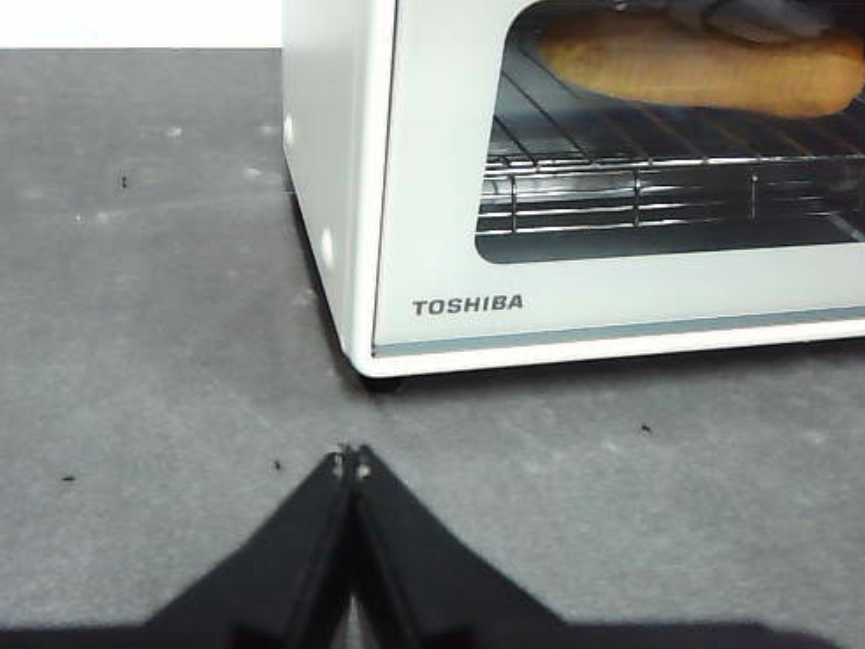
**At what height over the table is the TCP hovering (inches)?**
4 inches

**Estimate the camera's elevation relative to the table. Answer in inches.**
8 inches

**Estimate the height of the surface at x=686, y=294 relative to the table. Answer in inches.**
2 inches

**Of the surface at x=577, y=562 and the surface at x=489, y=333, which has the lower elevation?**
The surface at x=577, y=562

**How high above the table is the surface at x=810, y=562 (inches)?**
0 inches

